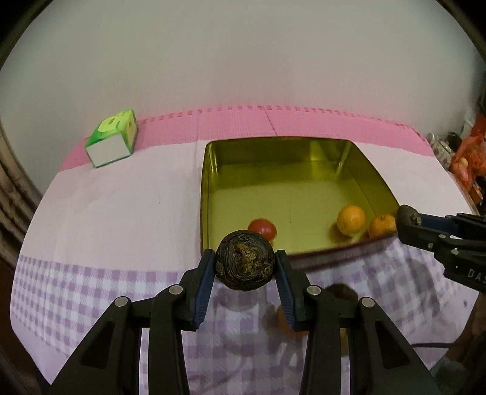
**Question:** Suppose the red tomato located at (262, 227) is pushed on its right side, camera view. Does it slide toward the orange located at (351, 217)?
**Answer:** No

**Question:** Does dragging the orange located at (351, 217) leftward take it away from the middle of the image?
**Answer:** No

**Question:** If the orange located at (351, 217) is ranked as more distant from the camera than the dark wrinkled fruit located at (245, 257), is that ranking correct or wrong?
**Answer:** Correct

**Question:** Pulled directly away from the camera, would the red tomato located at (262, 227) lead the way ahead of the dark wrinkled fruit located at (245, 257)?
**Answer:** Yes

